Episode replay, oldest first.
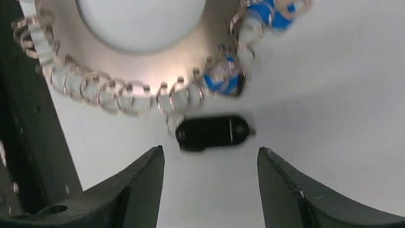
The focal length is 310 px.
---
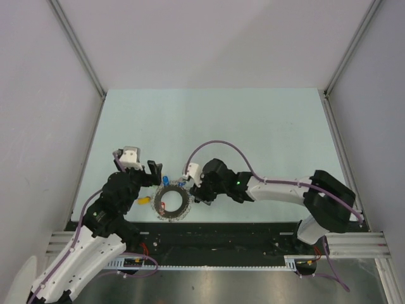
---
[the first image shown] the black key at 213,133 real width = 2.1 cm
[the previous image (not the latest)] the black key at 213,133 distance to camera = 20.2 cm
